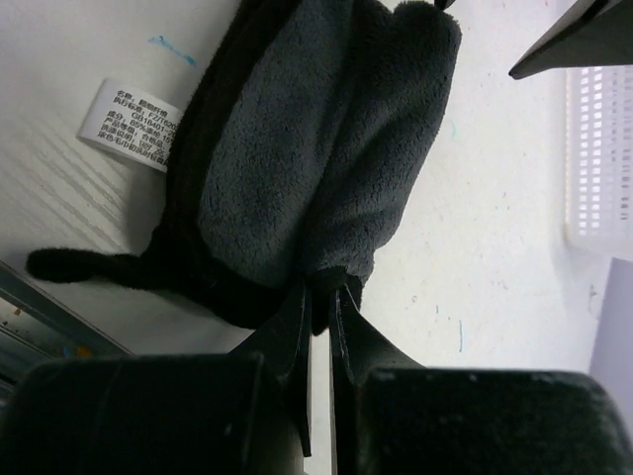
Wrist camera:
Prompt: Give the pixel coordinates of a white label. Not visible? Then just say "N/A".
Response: [129, 126]

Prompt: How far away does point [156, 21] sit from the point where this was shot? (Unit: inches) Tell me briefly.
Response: Its depth is about 5.0in.

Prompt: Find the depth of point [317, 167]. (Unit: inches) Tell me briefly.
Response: That's 6.0in.

